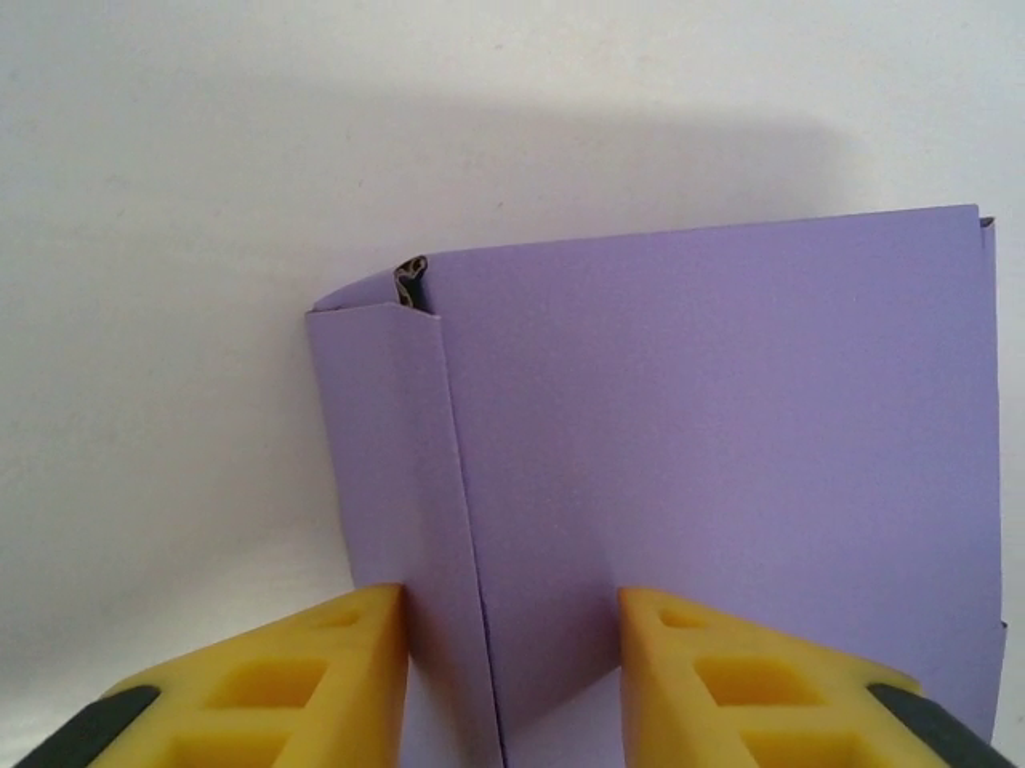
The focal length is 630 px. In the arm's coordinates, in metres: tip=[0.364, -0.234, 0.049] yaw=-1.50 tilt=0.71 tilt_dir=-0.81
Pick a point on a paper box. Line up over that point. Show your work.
Paper box: at (705, 466)
Going straight down, the gripper lands at: (519, 616)
Offset right in the image ≈ 0.022 m
Offset up in the image ≈ 0.023 m
Image right, in the arm's axes = (cos(yaw), sin(yaw)) = (cos(-1.50), sin(-1.50)) = (0.071, -0.997)
Image up, in the arm's axes = (-sin(yaw), cos(yaw)) = (0.997, 0.071)
Move = offset right × image right + offset up × image up = 0.022 × (0.071, -0.997) + 0.023 × (0.997, 0.071) = (0.024, -0.020) m
New position = tip + move = (0.364, -0.234) + (0.024, -0.020) = (0.388, -0.254) m
Distance to move = √(0.024² + (-0.020)²) = 0.031 m
Lined up to begin with (within 0.02 m)? 0.031 ≥ 0.02, so no
